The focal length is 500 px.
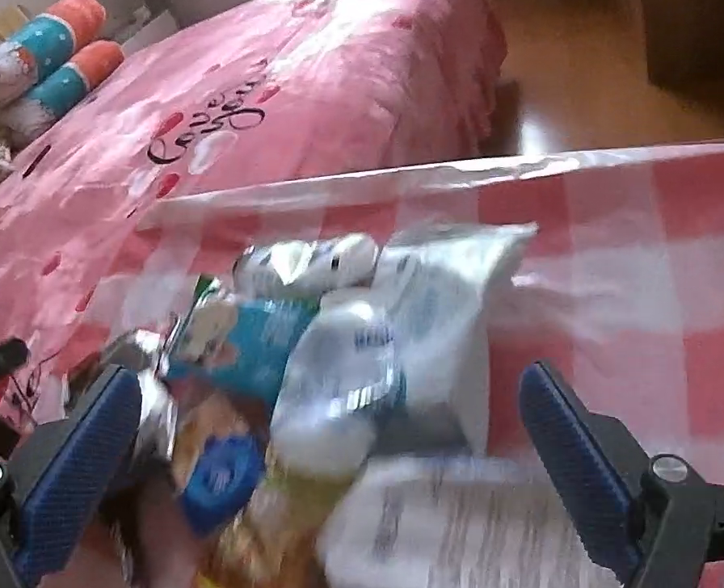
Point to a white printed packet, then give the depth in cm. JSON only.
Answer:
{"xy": [460, 539], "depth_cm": 15.9}

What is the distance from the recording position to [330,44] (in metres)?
0.846

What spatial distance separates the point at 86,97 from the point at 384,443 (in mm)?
1950

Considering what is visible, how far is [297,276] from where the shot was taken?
0.921ft

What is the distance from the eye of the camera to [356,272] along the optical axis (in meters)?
0.264

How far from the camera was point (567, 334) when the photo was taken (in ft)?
0.757

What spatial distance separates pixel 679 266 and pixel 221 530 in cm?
26.3

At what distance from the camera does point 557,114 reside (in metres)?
1.245

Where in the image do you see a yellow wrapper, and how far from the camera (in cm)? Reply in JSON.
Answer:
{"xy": [265, 579], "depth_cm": 18.5}

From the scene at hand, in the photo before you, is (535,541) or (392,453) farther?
(392,453)

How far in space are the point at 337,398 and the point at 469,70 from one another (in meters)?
1.076

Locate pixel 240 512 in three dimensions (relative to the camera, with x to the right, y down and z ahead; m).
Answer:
(-0.057, 0.107, 0.220)

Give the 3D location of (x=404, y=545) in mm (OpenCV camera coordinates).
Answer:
(16, 92, 164)

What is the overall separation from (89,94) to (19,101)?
0.968ft

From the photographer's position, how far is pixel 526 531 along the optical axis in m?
0.152

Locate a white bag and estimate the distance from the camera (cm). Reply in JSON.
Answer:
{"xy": [435, 312], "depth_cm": 22.5}

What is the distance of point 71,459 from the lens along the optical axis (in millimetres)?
81

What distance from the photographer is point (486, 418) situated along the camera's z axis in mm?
205

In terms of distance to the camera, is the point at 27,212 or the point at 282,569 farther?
the point at 27,212

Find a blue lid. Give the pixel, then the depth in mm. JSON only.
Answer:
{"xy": [220, 474], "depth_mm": 238}

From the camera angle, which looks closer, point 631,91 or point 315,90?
point 315,90
